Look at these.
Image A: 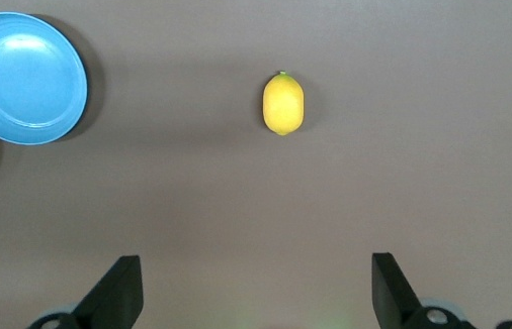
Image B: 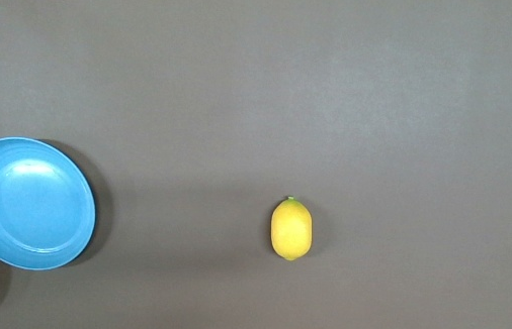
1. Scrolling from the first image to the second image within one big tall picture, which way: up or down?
Up.
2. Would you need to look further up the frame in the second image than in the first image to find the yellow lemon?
No.
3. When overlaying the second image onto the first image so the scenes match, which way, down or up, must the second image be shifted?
Up.
